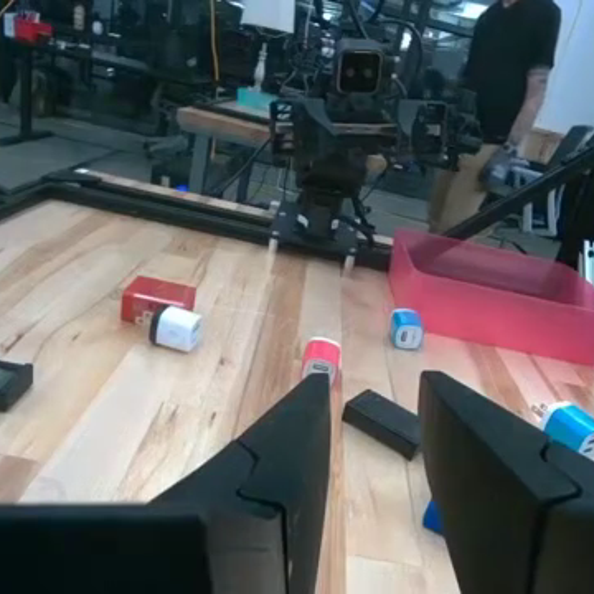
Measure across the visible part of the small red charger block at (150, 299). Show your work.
True size ~ 6.2 cm
Opposite edges: (122, 299), (195, 299)
Apparent size = 195 - 122 = 73 px
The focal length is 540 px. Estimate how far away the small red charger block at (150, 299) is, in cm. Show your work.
Depth = focal length * true size / apparent size = 540 * 6.2 / 73 = 45.9 cm
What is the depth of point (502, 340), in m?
0.593
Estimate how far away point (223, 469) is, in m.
0.066
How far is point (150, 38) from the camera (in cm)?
436.5
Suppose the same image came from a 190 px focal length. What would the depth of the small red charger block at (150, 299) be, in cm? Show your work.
Depth = focal length * true size / apparent size = 190 * 6.2 / 73 = 16.1 cm
